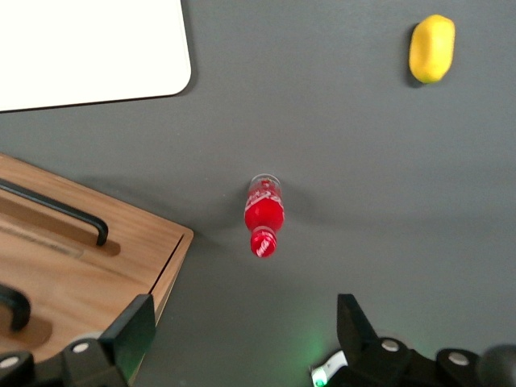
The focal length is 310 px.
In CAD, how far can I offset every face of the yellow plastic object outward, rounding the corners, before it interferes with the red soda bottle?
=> about 24 cm
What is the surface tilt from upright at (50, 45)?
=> about 90 deg
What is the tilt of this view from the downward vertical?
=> about 20 deg
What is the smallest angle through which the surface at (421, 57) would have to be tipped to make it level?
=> about 72 deg
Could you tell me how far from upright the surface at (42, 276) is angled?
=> about 2 deg
